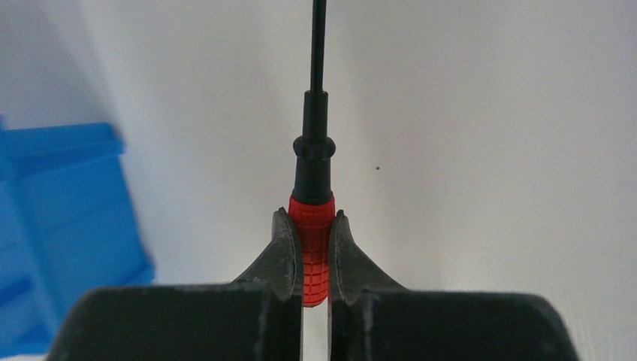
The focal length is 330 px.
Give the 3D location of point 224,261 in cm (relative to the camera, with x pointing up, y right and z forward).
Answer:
(-8.3, -10.0, 33.2)

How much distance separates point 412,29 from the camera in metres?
0.251

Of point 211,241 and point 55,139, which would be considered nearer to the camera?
point 55,139

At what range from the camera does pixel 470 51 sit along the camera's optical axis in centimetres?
24.9

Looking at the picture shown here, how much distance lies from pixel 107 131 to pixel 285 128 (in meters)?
0.173

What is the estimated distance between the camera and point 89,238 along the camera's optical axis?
276 millimetres

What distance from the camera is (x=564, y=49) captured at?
24.0 cm

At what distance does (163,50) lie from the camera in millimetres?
283

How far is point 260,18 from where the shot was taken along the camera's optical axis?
0.264m

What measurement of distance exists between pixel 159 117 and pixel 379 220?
22.5 centimetres

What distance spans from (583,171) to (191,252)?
1.198 feet

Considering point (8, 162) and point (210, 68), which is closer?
point (8, 162)

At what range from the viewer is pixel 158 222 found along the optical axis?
13.05 inches

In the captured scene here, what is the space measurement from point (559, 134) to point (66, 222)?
400 millimetres

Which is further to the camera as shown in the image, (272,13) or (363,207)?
(363,207)

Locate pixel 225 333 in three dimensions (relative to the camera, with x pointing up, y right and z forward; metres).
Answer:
(-0.015, -0.009, 0.032)

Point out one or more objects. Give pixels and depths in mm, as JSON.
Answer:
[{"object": "screwdriver", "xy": [311, 180], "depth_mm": 117}]

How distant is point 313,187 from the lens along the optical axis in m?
0.118
